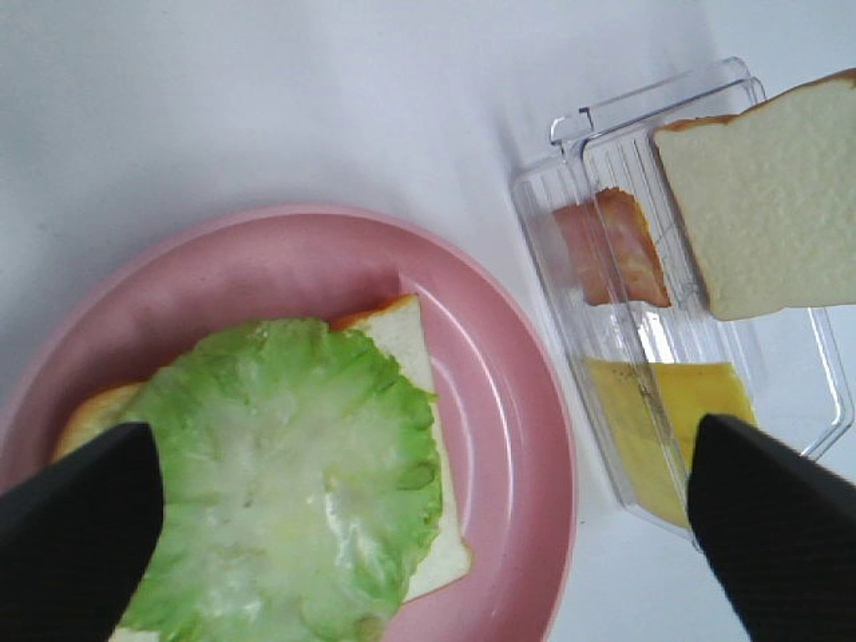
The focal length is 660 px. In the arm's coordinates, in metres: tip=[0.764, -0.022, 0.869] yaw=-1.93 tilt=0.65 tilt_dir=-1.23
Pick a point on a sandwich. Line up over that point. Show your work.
Sandwich: at (310, 511)
Where the gripper would land: (254, 401)
Gap right in the picture ≈ 0.020 m
Gap up in the picture ≈ -0.037 m
Picture right, in the arm's axes = (cos(yaw), sin(yaw)) = (cos(-1.93), sin(-1.93)) = (-0.352, -0.936)
Picture up, in the arm's axes = (-sin(yaw), cos(yaw)) = (0.936, -0.352)
Move = gap right * picture right + gap up * picture up = 0.020 * (-0.352, -0.936) + (-0.037) * (0.936, -0.352) = (-0.042, -0.006) m
Target = tip + move = (0.764, -0.022) + (-0.042, -0.006) = (0.722, -0.028) m
Length of the move = sqrt((-0.042)^2 + (-0.006)^2) = 0.042 m
Lined up to begin with (within 0.02 m)? 0.042 >= 0.02, so no
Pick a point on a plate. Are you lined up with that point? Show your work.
Plate: at (325, 261)
Where the gripper would land: (254, 401)
Gap right in the picture ≈ 0.031 m
Gap up in the picture ≈ 0.047 m
Picture right, in the arm's axes = (cos(yaw), sin(yaw)) = (cos(-1.93), sin(-1.93)) = (-0.352, -0.936)
Picture up, in the arm's axes = (-sin(yaw), cos(yaw)) = (0.936, -0.352)
Move = gap right * picture right + gap up * picture up = 0.031 * (-0.352, -0.936) + 0.047 * (0.936, -0.352) = (0.033, -0.046) m
Target = tip + move = (0.764, -0.022) + (0.033, -0.046) = (0.797, -0.068) m
Length of the move = sqrt(0.033^2 + (-0.046)^2) = 0.057 m
Lined up (within 0.02 m)? 0.057 >= 0.02, so no
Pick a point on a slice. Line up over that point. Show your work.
Slice: at (763, 183)
Where the gripper would land: (254, 401)
Gap right in the picture ≈ 0.235 m
Gap up in the picture ≈ 0.092 m
Picture right, in the arm's axes = (cos(yaw), sin(yaw)) = (cos(-1.93), sin(-1.93)) = (-0.352, -0.936)
Picture up, in the arm's axes = (-sin(yaw), cos(yaw)) = (0.936, -0.352)
Move = gap right * picture right + gap up * picture up = 0.235 * (-0.352, -0.936) + 0.092 * (0.936, -0.352) = (0.003, -0.252) m
Target = tip + move = (0.764, -0.022) + (0.003, -0.252) = (0.767, -0.274) m
Length of the move = sqrt(0.003^2 + (-0.252)^2) = 0.252 m
Lined up to begin with (within 0.02 m)? 0.252 >= 0.02, so no
